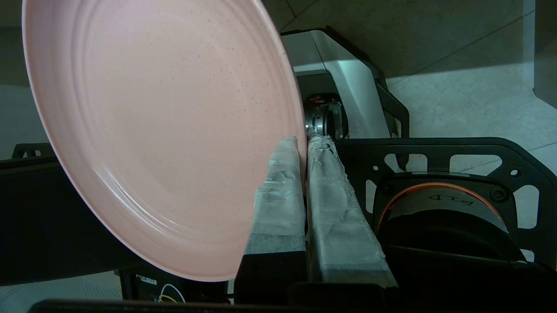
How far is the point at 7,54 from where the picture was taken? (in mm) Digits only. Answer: 800
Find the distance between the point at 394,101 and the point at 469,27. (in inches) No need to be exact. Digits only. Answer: 12
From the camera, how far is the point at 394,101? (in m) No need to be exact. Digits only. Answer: 0.70
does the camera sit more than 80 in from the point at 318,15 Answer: Nope
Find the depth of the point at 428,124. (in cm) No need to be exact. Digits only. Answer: 88
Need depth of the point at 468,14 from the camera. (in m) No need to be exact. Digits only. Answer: 0.72
